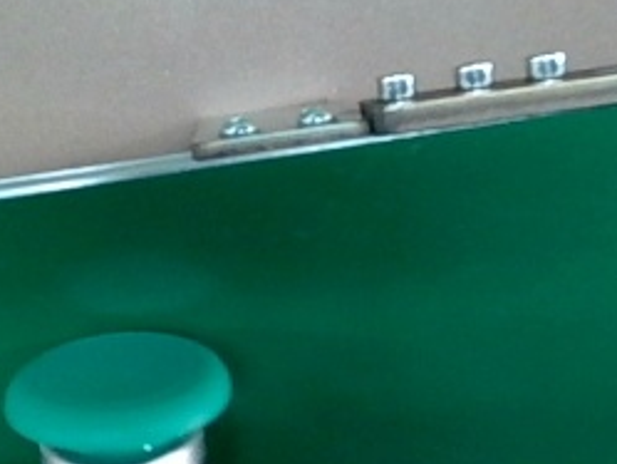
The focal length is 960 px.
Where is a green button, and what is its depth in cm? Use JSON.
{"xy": [107, 400], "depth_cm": 17.5}
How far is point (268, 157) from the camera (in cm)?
17.6
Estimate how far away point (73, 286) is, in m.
0.181
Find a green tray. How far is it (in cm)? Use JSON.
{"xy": [499, 338], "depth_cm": 18.4}
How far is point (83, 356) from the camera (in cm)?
18.3
